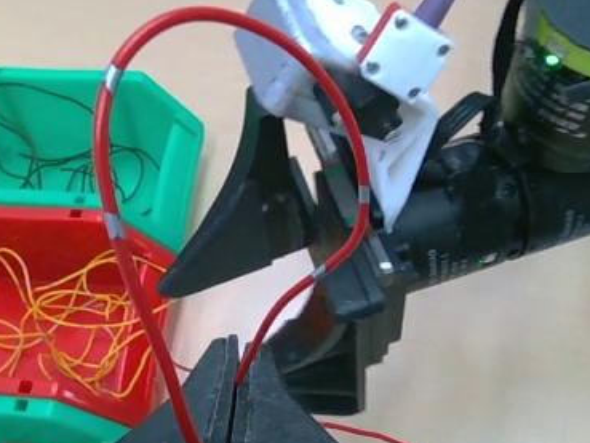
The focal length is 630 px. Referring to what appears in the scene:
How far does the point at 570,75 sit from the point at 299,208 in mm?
128

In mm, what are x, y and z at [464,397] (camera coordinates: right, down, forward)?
(107, 111, 391)

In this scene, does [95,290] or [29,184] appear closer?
[95,290]

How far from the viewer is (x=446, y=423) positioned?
15.03 inches

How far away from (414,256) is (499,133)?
0.172 ft

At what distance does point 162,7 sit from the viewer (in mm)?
613

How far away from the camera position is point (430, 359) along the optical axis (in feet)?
1.333

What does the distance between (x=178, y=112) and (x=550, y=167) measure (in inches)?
11.95

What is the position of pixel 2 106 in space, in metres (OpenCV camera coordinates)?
(-0.219, -0.086, 0.466)

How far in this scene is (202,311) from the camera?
426 mm

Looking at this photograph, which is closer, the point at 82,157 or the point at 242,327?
the point at 242,327

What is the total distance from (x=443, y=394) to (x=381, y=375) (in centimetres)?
4.1

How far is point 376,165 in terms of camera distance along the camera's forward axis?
207 millimetres

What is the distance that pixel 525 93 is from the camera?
206 millimetres

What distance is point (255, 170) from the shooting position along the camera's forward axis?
0.847 ft

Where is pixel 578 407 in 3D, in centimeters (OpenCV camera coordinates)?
(17.7, 11.6, 38.8)

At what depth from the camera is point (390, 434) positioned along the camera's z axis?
37.7 cm

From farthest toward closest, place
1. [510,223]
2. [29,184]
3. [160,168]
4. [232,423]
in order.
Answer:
[29,184] > [160,168] > [510,223] > [232,423]

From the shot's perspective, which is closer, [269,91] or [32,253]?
[269,91]

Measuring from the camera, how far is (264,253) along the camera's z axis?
29.8cm

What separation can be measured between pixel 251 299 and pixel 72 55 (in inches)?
11.96

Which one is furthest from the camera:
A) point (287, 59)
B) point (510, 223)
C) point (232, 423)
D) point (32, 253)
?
point (32, 253)
